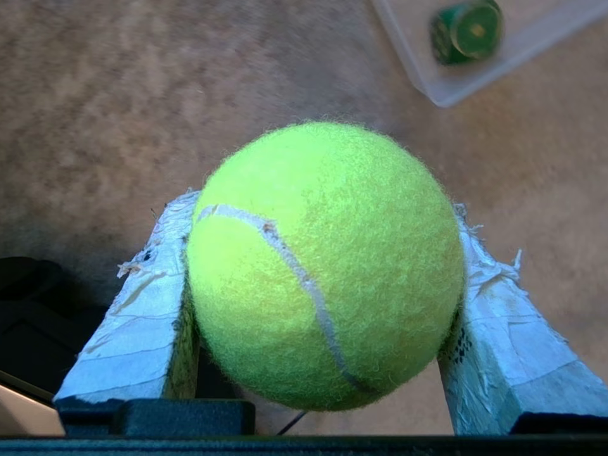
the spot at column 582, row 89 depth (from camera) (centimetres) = 44.5
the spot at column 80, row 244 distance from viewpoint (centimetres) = 47.5
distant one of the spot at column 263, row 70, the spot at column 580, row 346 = spot at column 580, row 346
